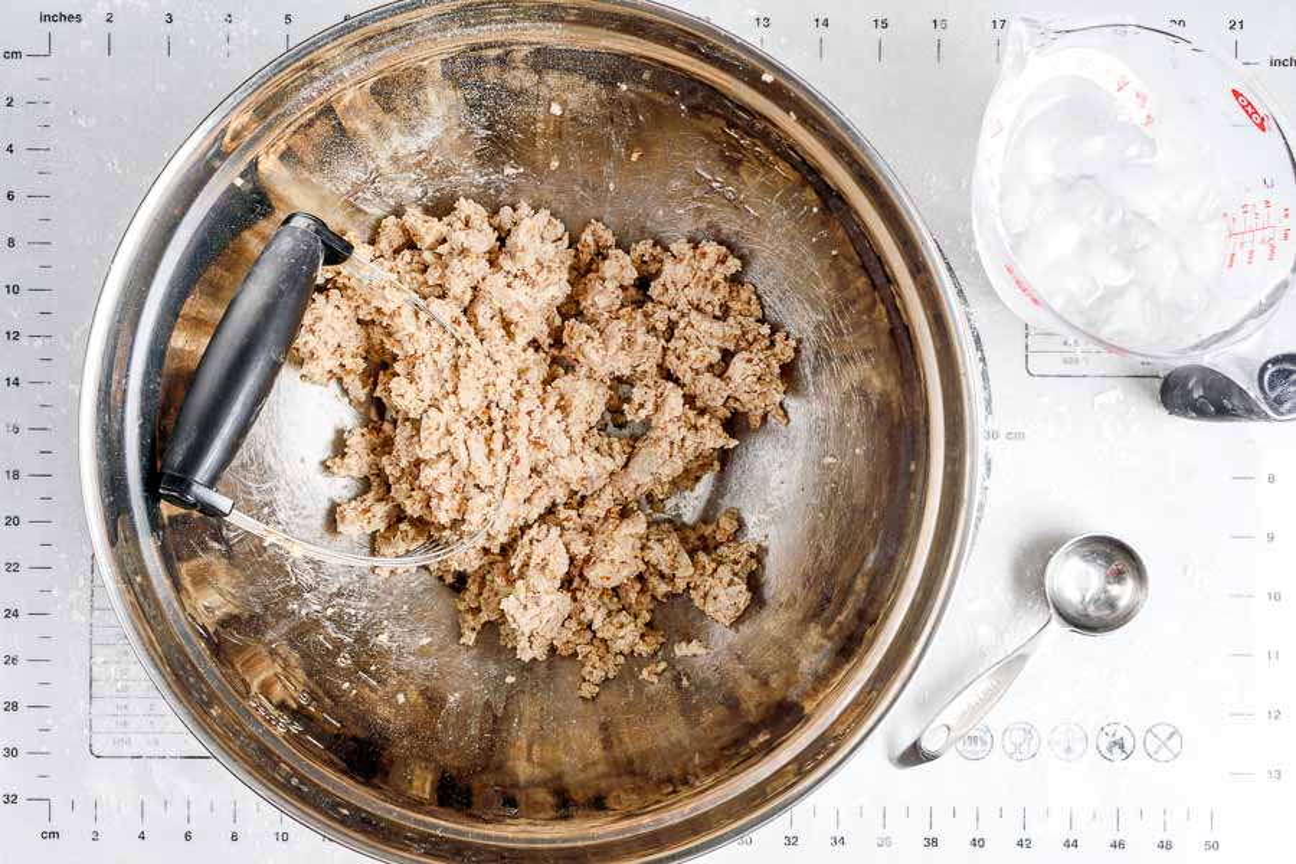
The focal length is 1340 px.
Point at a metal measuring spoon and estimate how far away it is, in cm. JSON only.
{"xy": [1076, 606], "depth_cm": 56.4}
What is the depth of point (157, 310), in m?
0.476
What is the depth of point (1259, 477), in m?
0.578
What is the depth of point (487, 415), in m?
0.520
